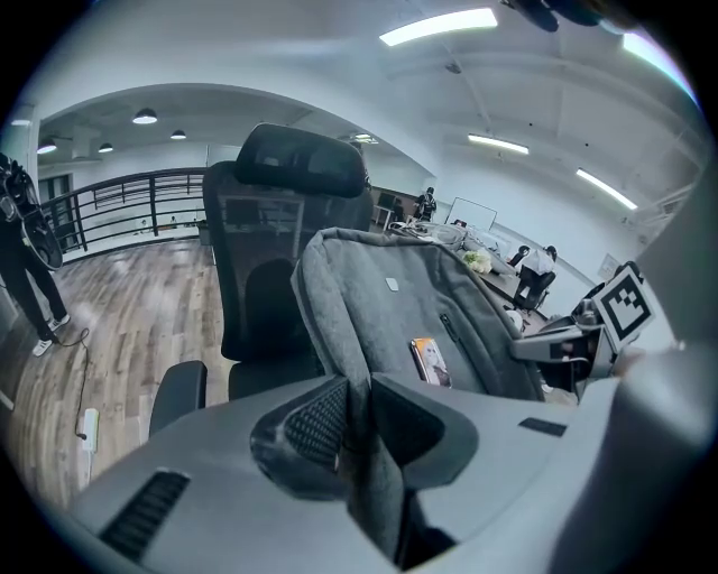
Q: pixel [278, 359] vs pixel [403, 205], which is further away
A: pixel [403, 205]
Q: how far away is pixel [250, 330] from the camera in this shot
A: approx. 0.41 meters
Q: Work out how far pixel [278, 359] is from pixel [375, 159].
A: approx. 5.97 meters
